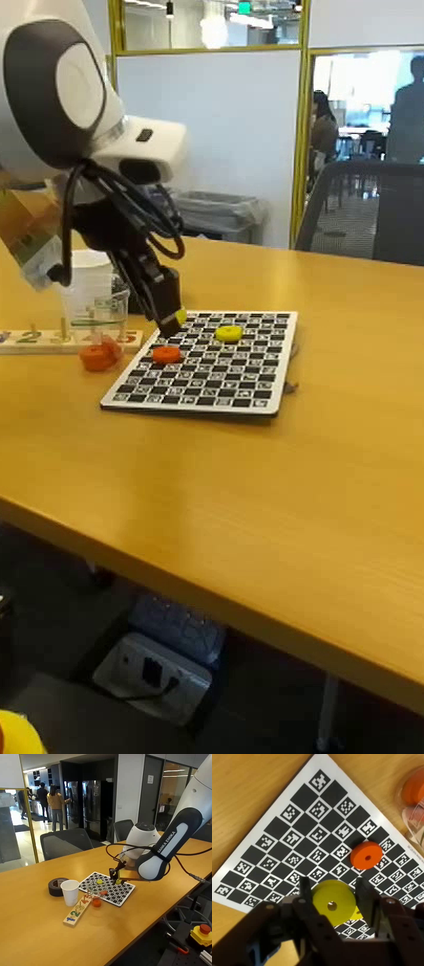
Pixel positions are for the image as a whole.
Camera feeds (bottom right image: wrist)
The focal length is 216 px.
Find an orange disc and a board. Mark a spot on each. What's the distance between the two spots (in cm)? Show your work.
Orange disc: at (360, 858), depth ≈ 24.6 cm
Board: at (287, 842), depth ≈ 22.6 cm
Difference in the image plane ≈ 8.3 cm
Depth difference = 24.6 − 22.6 = 2.0 cm
Total distance = √(difference in the image plane² + depth difference²) = √(8.3² + 2.0²) = 8.5 cm
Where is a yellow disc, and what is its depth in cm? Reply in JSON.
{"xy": [324, 904], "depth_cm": 15.9}
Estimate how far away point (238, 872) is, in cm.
23.7
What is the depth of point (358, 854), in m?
0.242
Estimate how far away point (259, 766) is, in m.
0.184
